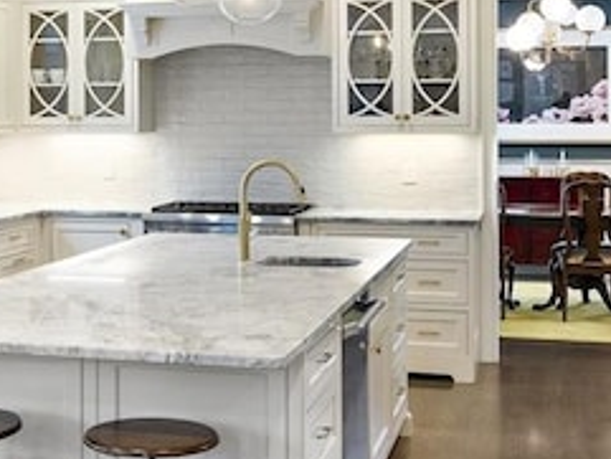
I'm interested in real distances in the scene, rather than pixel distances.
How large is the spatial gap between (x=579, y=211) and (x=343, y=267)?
16.8 ft

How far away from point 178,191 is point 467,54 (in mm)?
1984

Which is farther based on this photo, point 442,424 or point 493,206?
point 493,206

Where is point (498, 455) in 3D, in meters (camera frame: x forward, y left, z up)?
(5.53, -0.82, -0.97)

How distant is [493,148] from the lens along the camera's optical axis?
7.66m

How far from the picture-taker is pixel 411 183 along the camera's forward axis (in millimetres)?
7753

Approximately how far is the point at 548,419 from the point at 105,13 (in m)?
3.57

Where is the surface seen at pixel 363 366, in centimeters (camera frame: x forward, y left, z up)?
(429, -19, -46)

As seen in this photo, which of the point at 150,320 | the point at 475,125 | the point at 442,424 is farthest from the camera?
the point at 475,125

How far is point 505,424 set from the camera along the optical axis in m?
6.13

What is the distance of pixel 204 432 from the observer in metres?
3.05

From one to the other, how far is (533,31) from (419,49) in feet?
8.47

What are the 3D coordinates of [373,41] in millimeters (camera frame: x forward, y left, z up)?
(7345, -381, 1063)

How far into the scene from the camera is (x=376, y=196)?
25.5ft

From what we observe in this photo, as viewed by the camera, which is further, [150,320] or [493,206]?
[493,206]

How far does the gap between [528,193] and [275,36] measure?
4079 millimetres

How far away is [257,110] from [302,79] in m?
0.34

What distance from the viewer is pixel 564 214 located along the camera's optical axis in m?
9.22

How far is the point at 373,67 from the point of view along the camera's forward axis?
7.35 meters

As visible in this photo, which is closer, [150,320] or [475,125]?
[150,320]

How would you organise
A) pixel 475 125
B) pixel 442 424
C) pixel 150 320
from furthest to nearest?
pixel 475 125
pixel 442 424
pixel 150 320

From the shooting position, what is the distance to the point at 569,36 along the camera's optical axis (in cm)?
1156

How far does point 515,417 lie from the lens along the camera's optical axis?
6301 millimetres
